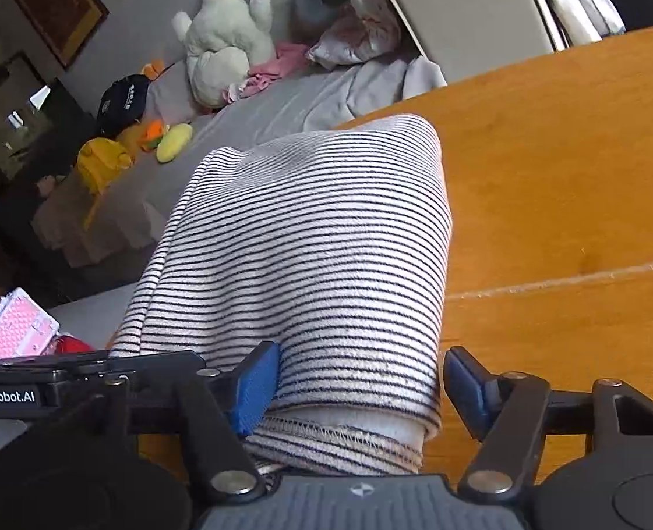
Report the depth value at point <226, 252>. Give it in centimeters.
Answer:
17.5
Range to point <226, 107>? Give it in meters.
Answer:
1.420
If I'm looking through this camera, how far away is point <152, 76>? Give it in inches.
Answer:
76.5
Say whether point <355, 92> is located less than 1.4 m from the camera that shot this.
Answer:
yes
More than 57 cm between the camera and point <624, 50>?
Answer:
no
